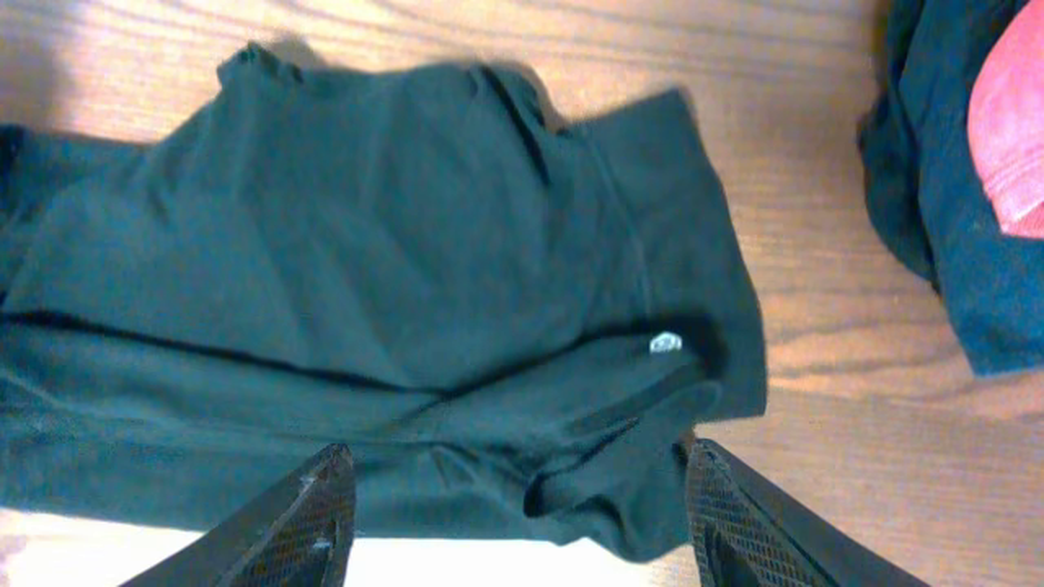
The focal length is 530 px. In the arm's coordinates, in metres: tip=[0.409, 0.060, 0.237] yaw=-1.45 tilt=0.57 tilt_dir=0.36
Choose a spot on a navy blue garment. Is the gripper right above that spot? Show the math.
Navy blue garment: at (955, 214)
Going straight down, the gripper lands at: (574, 396)
Error right in the image ~ 0.188 m
Error up in the image ~ 0.092 m
Image right, in the arm's axes = (cos(yaw), sin(yaw)) = (cos(-1.45), sin(-1.45)) = (0.121, -0.993)
Image up, in the arm's axes = (-sin(yaw), cos(yaw)) = (0.993, 0.121)
Move = error right * image right + error up * image up = 0.188 * (0.121, -0.993) + 0.092 * (0.993, 0.121) = (0.114, -0.176) m
New position = tip + move = (0.409, 0.060) + (0.114, -0.176) = (0.523, -0.116) m
Distance to move = sqrt(0.114**2 + (-0.176)**2) = 0.210 m
Lined up (within 0.02 m)? 0.210 >= 0.02, so no
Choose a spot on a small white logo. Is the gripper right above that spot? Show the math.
Small white logo: at (664, 344)
Going straight down, the gripper lands at: (574, 396)
Error right in the image ~ 0.052 m
Error up in the image ~ 0.030 m
Image right, in the arm's axes = (cos(yaw), sin(yaw)) = (cos(-1.45), sin(-1.45)) = (0.121, -0.993)
Image up, in the arm's axes = (-sin(yaw), cos(yaw)) = (0.993, 0.121)
Move = error right * image right + error up * image up = 0.052 * (0.121, -0.993) + 0.030 * (0.993, 0.121) = (0.036, -0.048) m
New position = tip + move = (0.409, 0.060) + (0.036, -0.048) = (0.445, 0.012) m
Distance to move = sqrt(0.036**2 + (-0.048)**2) = 0.060 m
Lined up (within 0.02 m)? 0.060 >= 0.02, so no
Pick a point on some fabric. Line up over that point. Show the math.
Fabric: at (377, 263)
Going straight down, the gripper lands at: (574, 396)
Error right in the image ~ -0.132 m
Error up in the image ~ 0.084 m
Image right, in the arm's axes = (cos(yaw), sin(yaw)) = (cos(-1.45), sin(-1.45)) = (0.121, -0.993)
Image up, in the arm's axes = (-sin(yaw), cos(yaw)) = (0.993, 0.121)
Move = error right * image right + error up * image up = -0.132 * (0.121, -0.993) + 0.084 * (0.993, 0.121) = (0.067, 0.141) m
New position = tip + move = (0.409, 0.060) + (0.067, 0.141) = (0.476, 0.201) m
Distance to move = sqrt(0.067**2 + 0.141**2) = 0.156 m
Lined up before moving (within 0.02 m)? 0.156 >= 0.02, so no
